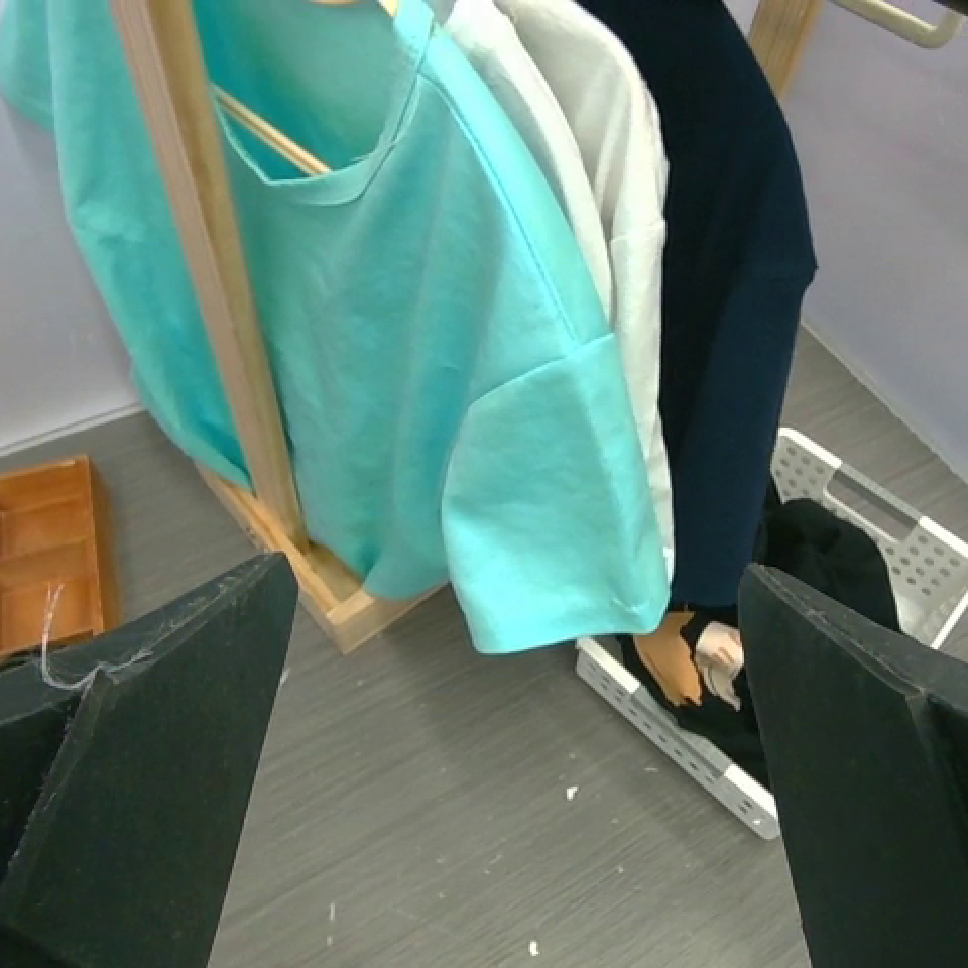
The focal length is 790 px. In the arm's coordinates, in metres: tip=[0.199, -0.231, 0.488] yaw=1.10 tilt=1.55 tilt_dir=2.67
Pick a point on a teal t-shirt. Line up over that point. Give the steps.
Teal t-shirt: pixel (438, 333)
Spot straight below the gripper: (466, 951)
Offset right in the image ≈ -0.029 m
Offset up in the image ≈ 0.197 m
Image right, in the arm's axes = (cos(yaw), sin(yaw)) = (cos(1.10), sin(1.10)) = (0.454, 0.891)
Image up, in the arm's axes = (-sin(yaw), cos(yaw)) = (-0.891, 0.454)
Move = offset right × image right + offset up × image up = -0.029 × (0.454, 0.891) + 0.197 × (-0.891, 0.454) = (-0.189, 0.064) m
New position = tip + move = (0.199, -0.231) + (-0.189, 0.064) = (0.010, -0.167) m
Length of the move = √((-0.189)² + 0.064²) = 0.200 m
Lined up before moving (within 0.02 m)? 0.200 ≥ 0.02, so no
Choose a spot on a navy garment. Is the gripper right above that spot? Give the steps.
Navy garment: pixel (739, 240)
Spot straight below the gripper: (466, 951)
Offset right in the image ≈ 0.097 m
Offset up in the image ≈ 0.210 m
Image right, in the arm's axes = (cos(yaw), sin(yaw)) = (cos(1.10), sin(1.10)) = (0.454, 0.891)
Image up, in the arm's axes = (-sin(yaw), cos(yaw)) = (-0.891, 0.454)
Move = offset right × image right + offset up × image up = 0.097 × (0.454, 0.891) + 0.210 × (-0.891, 0.454) = (-0.143, 0.182) m
New position = tip + move = (0.199, -0.231) + (-0.143, 0.182) = (0.056, -0.049) m
Length of the move = √((-0.143)² + 0.182²) = 0.231 m
Lined up (within 0.02 m)? 0.231 ≥ 0.02, so no
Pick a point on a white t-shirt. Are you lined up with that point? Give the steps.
White t-shirt: pixel (587, 65)
Spot straight below the gripper: (466, 951)
Offset right in the image ≈ 0.027 m
Offset up in the image ≈ 0.244 m
Image right, in the arm's axes = (cos(yaw), sin(yaw)) = (cos(1.10), sin(1.10)) = (0.454, 0.891)
Image up, in the arm's axes = (-sin(yaw), cos(yaw)) = (-0.891, 0.454)
Move = offset right × image right + offset up × image up = 0.027 × (0.454, 0.891) + 0.244 × (-0.891, 0.454) = (-0.205, 0.135) m
New position = tip + move = (0.199, -0.231) + (-0.205, 0.135) = (-0.006, -0.096) m
Length of the move = √((-0.205)² + 0.135²) = 0.245 m
Lined up (within 0.02 m)? 0.245 ≥ 0.02, so no
